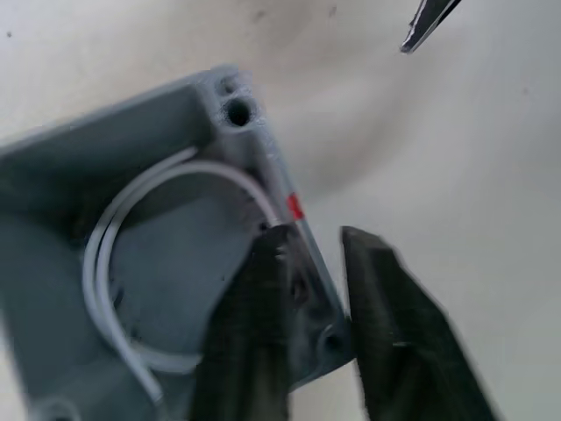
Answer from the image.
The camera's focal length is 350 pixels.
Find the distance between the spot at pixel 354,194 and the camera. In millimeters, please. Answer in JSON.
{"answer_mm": 128}

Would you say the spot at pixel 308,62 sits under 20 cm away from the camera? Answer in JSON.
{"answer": true}

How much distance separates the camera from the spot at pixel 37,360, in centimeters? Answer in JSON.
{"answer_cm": 7.5}

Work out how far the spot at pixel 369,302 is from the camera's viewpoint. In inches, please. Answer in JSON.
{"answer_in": 2.8}

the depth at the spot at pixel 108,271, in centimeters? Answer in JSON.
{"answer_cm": 10.5}

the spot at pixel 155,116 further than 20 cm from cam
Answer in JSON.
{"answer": false}

